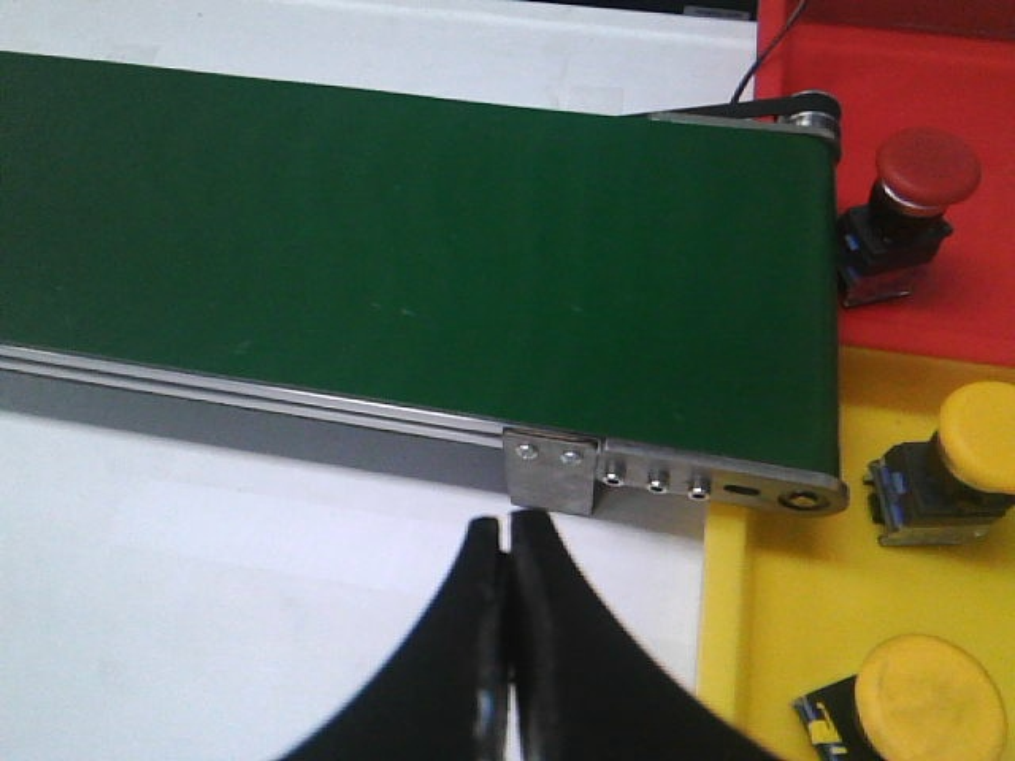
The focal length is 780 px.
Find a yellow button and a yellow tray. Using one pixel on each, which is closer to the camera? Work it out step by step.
Yellow button: at (928, 701), depth ≈ 21.0 cm
Yellow tray: at (804, 593), depth ≈ 30.0 cm
Comparison: 21.0 < 30.0
Closer: yellow button
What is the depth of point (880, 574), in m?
0.302
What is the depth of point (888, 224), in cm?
32.3
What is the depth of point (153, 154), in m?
0.335
